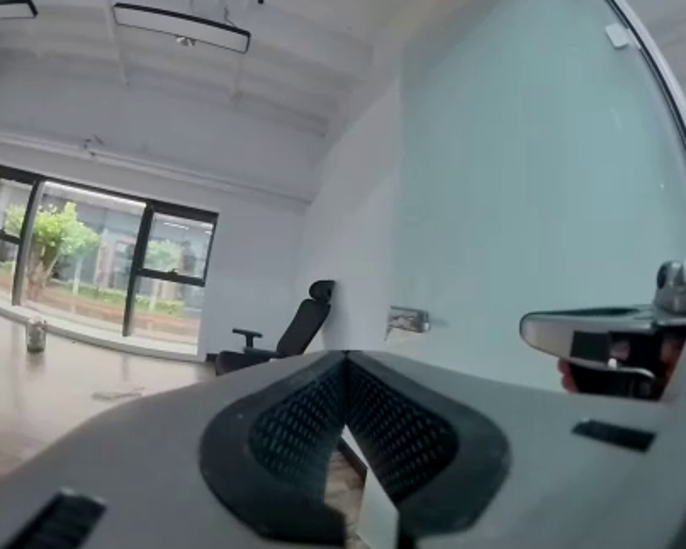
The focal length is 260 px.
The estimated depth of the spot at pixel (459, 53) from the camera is 0.76 meters.
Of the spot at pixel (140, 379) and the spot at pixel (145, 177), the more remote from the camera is the spot at pixel (145, 177).
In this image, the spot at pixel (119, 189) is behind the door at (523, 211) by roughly 1.86 meters.
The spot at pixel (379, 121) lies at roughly 1.66 meters from the camera.
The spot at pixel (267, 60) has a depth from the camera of 2.17 meters.
